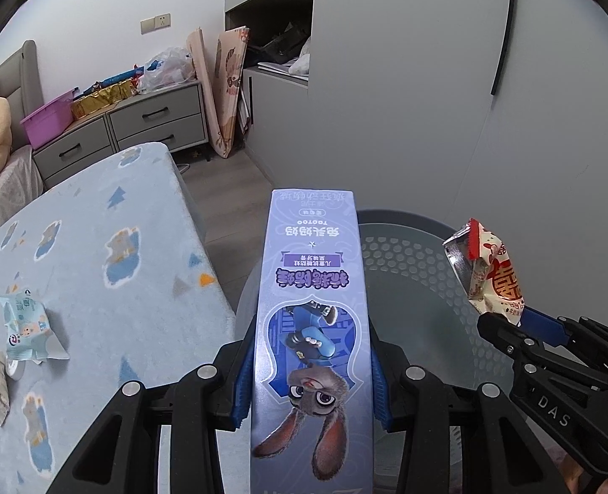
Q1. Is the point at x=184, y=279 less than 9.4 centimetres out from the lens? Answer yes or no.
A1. no

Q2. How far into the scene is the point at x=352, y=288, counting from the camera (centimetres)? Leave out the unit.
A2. 10.2

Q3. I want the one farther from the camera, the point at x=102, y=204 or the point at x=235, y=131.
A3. point at x=235, y=131

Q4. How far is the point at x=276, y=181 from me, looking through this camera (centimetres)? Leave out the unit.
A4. 108.1

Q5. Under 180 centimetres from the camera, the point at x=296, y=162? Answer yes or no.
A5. yes

